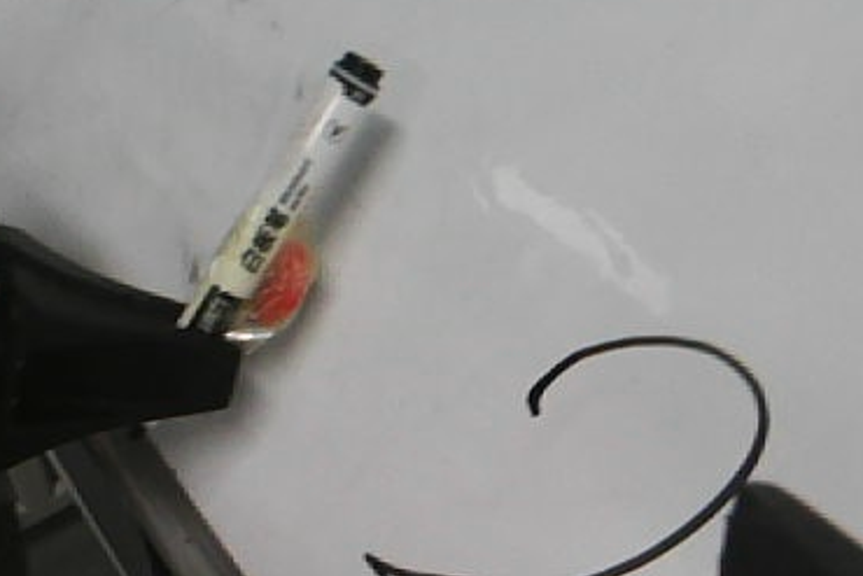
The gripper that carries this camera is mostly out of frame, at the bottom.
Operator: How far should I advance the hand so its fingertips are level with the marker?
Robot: About 21.0cm.
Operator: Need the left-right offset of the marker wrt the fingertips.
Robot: Left 3.7cm.
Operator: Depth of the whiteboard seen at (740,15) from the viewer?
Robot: About 29.4cm.
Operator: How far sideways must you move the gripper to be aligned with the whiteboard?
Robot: Right 9.2cm.
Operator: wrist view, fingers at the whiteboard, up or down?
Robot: Up.
